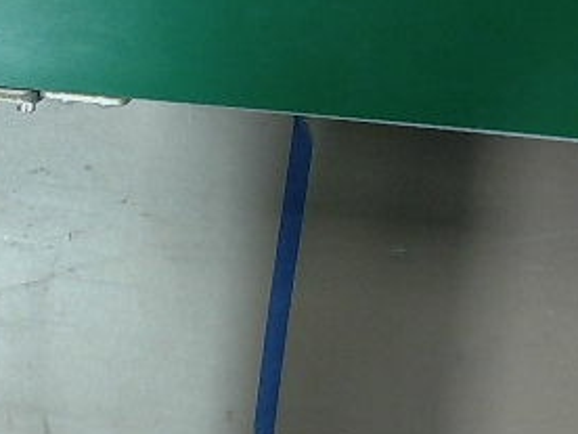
Question: Would you say the spot at pixel (x=564, y=101) or the spot at pixel (x=246, y=208) is farther from the camera?
Answer: The spot at pixel (x=246, y=208)

Question: Would you say the spot at pixel (x=323, y=13) or the spot at pixel (x=34, y=430) is farther from the camera?
Answer: The spot at pixel (x=34, y=430)

Question: How far does the spot at pixel (x=405, y=284) lie from the point of view of this shot, in m?
Answer: 0.460 m

Question: From the camera, how far is the spot at pixel (x=181, y=296), in m?
Answer: 0.456 m

Question: What is the distance between the spot at pixel (x=132, y=246) and the spot at pixel (x=246, y=208), measured point to point, in m?
Answer: 0.055 m

Question: How far away does the spot at pixel (x=132, y=246) sit from the point where this was shot, in m?
Answer: 0.449 m

